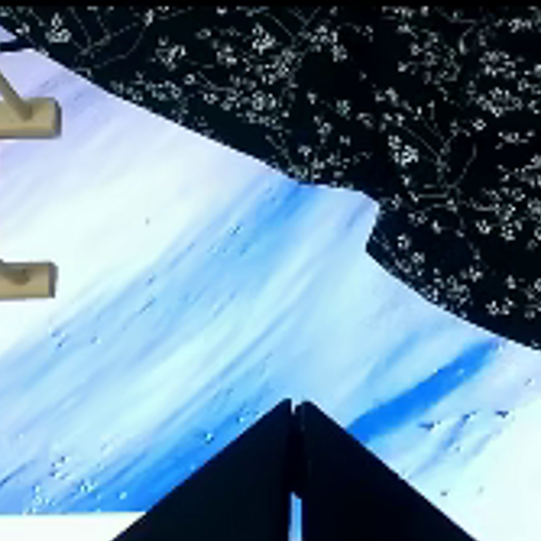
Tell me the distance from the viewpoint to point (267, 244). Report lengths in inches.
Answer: 17.7
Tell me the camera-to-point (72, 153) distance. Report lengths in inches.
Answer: 18.3
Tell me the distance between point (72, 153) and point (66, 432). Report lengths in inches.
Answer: 6.4
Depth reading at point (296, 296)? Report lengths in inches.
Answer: 17.4
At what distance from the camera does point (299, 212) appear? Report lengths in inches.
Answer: 17.8
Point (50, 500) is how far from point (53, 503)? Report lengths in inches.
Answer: 0.1
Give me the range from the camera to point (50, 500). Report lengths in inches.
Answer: 16.8
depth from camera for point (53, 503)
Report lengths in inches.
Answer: 16.7
